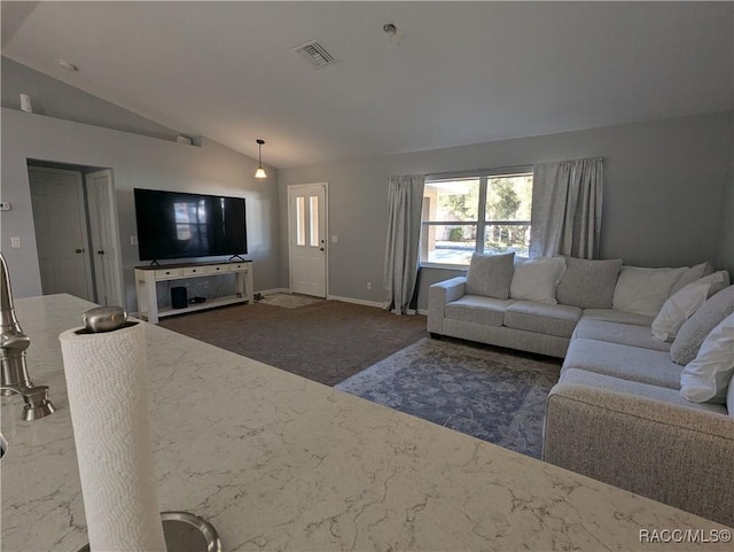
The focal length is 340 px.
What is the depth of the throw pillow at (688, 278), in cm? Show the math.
Endpoints: (670, 291), (712, 267)
True size ~ 41.2 cm
Size in the image = sqrt((712 - 670)**2 + (291 - 267)**2) = 48 px
Distance = focal length * true size / size in the image = 340 * 41.2 / 48 = 291.8 cm
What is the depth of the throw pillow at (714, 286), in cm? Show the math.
Endpoints: (727, 270), (706, 298)
True size ~ 24.1 cm
Size in the image = sqrt((727 - 706)**2 + (298 - 270)**2) = 35 px
Distance = focal length * true size / size in the image = 340 * 24.1 / 35 = 234.1 cm
